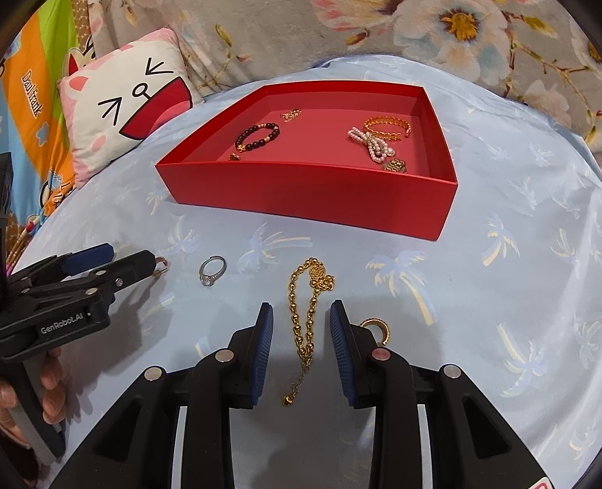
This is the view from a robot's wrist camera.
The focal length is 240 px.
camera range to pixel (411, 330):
4 inches
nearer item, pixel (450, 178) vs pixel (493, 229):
pixel (450, 178)
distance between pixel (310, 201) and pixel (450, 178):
4 inches
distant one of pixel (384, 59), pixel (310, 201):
pixel (384, 59)
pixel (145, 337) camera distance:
5 inches
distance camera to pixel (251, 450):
3 inches
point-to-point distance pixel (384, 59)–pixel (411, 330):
18 inches
